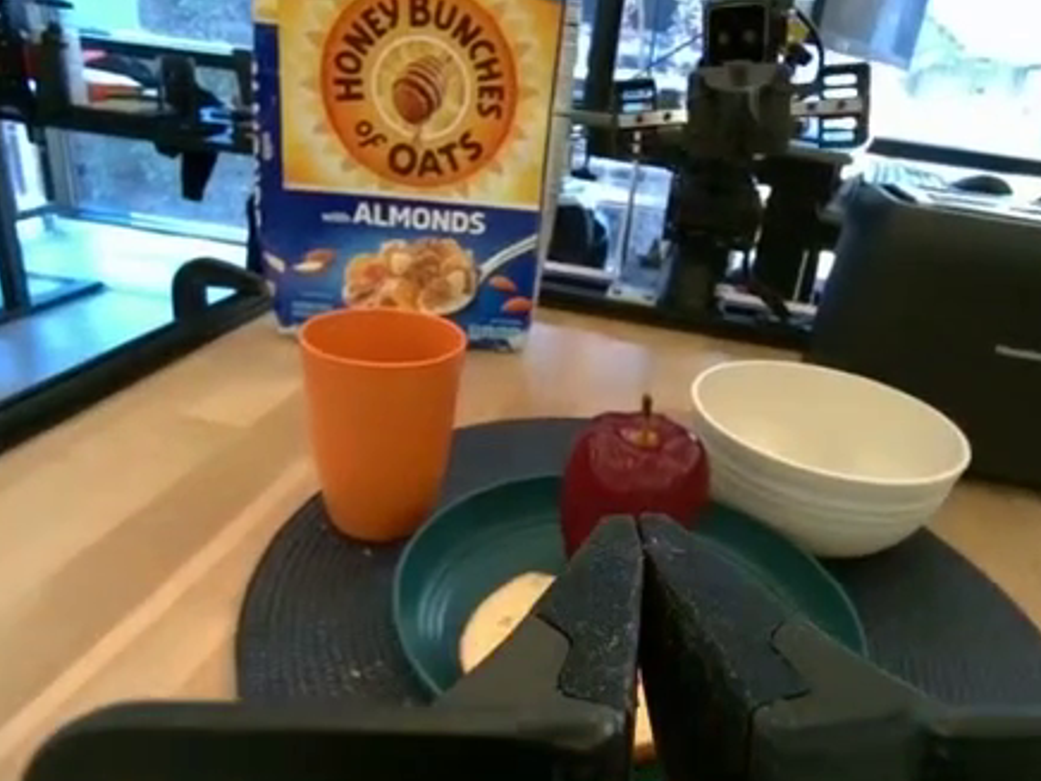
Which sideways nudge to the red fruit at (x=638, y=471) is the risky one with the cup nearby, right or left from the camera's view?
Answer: Left.
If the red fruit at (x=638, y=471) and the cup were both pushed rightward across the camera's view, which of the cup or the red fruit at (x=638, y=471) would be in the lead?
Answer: The red fruit.
